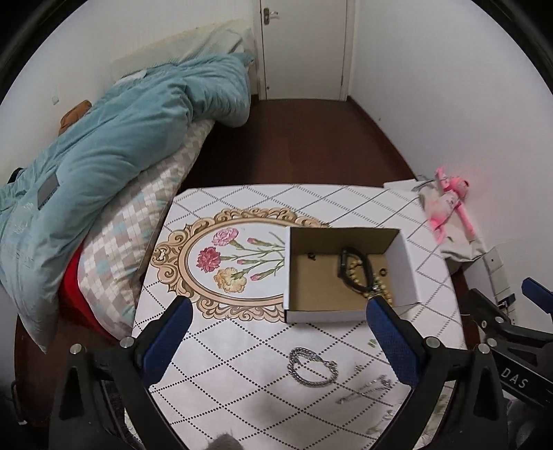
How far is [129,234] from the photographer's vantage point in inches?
13.84

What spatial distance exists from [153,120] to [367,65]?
1746mm

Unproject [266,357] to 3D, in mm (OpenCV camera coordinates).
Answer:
(-15, 163, 251)

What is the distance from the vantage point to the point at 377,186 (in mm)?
1082

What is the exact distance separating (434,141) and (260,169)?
38.12 inches

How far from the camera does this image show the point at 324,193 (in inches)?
16.54

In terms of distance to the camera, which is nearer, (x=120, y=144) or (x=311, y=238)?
(x=311, y=238)

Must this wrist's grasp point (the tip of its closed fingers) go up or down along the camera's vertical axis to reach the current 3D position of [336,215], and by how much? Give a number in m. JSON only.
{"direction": "up", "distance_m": 0.072}

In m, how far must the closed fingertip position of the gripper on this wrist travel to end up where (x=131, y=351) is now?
0.092

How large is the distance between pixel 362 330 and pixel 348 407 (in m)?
0.117

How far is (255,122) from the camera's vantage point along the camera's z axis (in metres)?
1.530

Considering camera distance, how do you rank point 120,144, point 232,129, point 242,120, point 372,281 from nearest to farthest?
point 372,281
point 120,144
point 242,120
point 232,129

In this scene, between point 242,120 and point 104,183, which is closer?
point 104,183

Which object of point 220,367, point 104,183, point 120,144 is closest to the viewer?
point 220,367

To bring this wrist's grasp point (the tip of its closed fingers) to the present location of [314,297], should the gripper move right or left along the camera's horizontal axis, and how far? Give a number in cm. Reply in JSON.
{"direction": "right", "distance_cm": 5.3}

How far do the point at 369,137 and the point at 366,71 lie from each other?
650mm

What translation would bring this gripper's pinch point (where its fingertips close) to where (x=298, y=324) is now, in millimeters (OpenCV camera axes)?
(28, 90, 146)

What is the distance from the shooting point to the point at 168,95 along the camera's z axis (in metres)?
0.420

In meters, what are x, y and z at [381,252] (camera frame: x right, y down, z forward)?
(0.174, 0.029, 0.329)

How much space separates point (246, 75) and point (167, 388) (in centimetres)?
161.0

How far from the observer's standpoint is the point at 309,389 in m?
0.223

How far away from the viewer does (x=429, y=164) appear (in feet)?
2.791

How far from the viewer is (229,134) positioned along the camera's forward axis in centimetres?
141.7

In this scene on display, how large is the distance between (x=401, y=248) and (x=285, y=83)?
2.088 meters

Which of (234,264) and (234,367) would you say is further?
(234,264)

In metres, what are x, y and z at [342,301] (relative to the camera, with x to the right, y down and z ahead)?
(0.094, 0.097, 0.292)

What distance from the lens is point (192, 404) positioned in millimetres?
205
